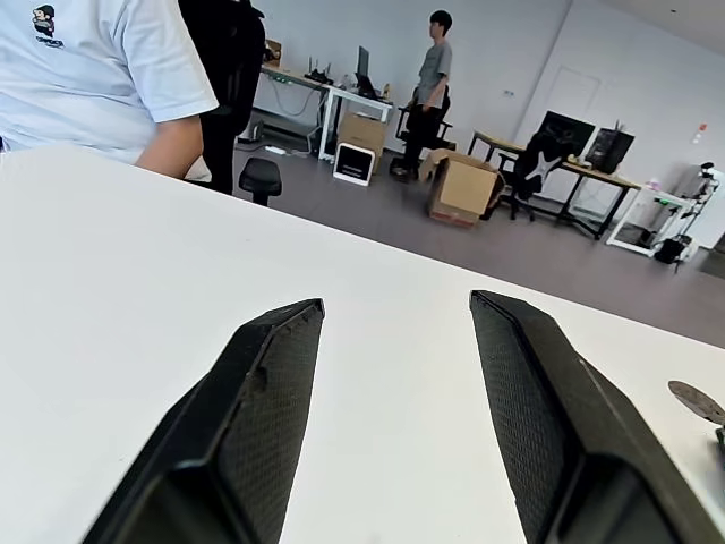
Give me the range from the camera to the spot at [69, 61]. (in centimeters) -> Maybe 65.7 cm.
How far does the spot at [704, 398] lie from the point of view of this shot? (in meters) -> I'd estimate 0.365 m.
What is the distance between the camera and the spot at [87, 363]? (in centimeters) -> Its depth is about 21.5 cm.
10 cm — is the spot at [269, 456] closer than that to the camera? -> Yes.
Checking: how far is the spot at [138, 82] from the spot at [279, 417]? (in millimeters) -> Approximately 879 mm.
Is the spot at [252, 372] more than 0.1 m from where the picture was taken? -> No.
